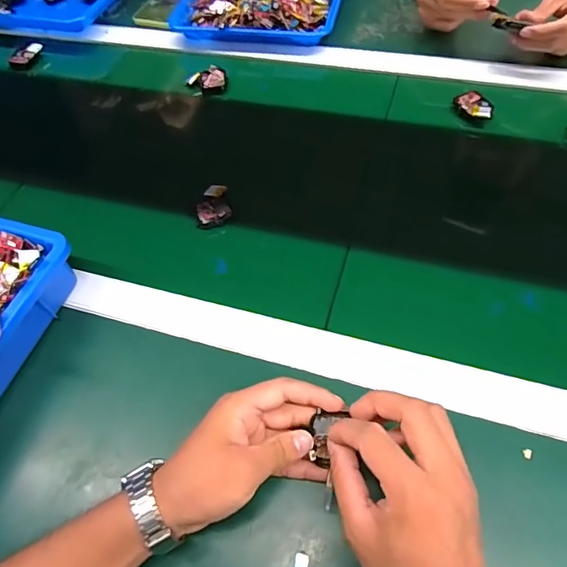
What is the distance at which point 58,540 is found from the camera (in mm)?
298

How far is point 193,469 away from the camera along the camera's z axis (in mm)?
305

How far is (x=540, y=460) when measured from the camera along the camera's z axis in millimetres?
361

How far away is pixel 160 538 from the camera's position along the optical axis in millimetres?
304

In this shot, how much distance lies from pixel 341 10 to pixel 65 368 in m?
0.620

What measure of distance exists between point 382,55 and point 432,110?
110 mm

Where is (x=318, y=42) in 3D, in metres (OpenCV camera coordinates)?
(0.048, -0.342, 0.645)

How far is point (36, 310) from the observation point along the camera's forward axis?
41.0 cm

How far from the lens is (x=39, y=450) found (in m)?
0.388

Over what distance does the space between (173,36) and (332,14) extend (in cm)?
24.0

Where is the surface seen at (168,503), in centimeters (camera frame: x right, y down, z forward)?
(-7.4, 13.9, 30.2)

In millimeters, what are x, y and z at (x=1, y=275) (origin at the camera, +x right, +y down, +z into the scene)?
(-257, -9, 419)

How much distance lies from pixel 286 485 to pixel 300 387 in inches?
3.34

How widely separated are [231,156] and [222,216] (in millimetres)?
727

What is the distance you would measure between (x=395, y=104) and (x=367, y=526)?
495mm

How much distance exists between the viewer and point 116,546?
11.95 inches

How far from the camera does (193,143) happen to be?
3.859 ft

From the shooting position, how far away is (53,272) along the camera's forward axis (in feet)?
1.363
